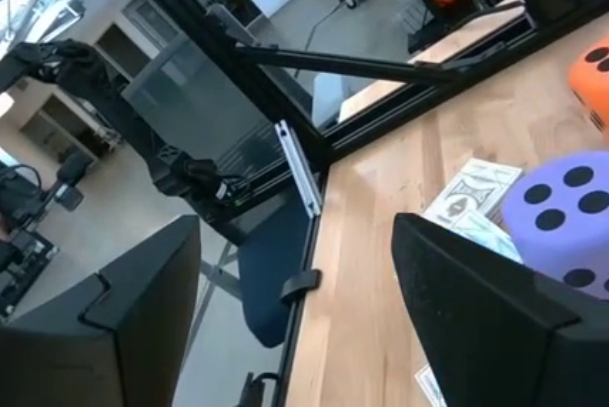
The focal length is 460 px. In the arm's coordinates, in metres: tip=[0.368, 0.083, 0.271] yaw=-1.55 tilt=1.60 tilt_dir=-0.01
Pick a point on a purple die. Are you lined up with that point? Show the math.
Purple die: at (598, 236)
Where the gripper would land if it went straight down: below the picture
Error right in the picture ≈ 0.089 m
Error up in the picture ≈ 0.133 m
Picture right, in the arm's axes = (cos(yaw), sin(yaw)) = (cos(-1.55), sin(-1.55)) = (0.021, -1.000)
Picture up, in the arm's axes = (-sin(yaw), cos(yaw)) = (1.000, 0.021)
Move = error right × picture right + error up × picture up = 0.089 × (0.021, -1.000) + 0.133 × (1.000, 0.021) = (0.135, -0.086) m
Target = tip + move = (0.368, 0.083) + (0.135, -0.086) = (0.503, -0.003) m
Length of the move = √(0.135² + (-0.086)²) = 0.160 m
Lined up (within 0.02 m)? 0.160 ≥ 0.02, so no
